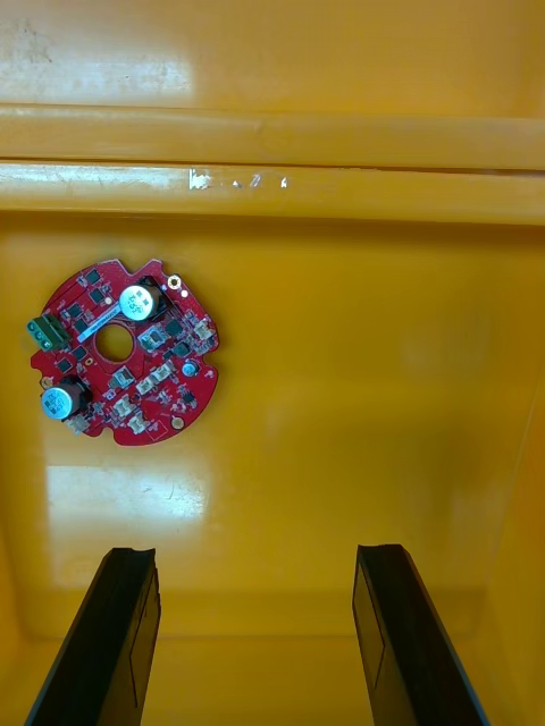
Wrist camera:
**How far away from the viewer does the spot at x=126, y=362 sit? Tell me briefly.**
Depth: 8.5 inches.

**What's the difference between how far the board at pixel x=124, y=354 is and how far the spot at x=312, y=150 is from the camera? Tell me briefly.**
The board at pixel x=124, y=354 sits 3.1 inches further back.

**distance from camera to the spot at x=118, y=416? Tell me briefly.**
It's 8.7 inches away.

